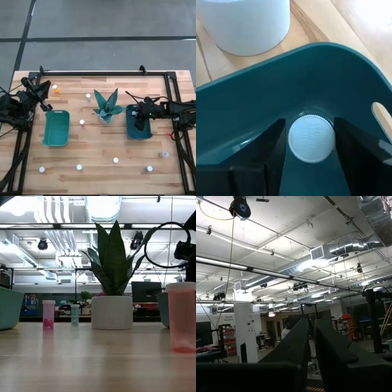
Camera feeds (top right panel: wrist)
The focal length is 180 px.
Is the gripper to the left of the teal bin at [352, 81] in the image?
yes
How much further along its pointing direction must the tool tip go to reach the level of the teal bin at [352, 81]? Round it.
2 centimeters ahead.
